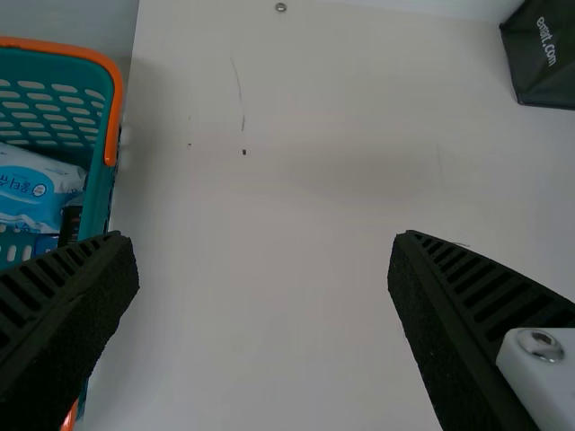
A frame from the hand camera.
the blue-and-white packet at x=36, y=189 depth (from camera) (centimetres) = 42.7
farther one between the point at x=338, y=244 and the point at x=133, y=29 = point at x=133, y=29
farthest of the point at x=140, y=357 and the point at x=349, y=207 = point at x=349, y=207
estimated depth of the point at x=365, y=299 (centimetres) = 34.9
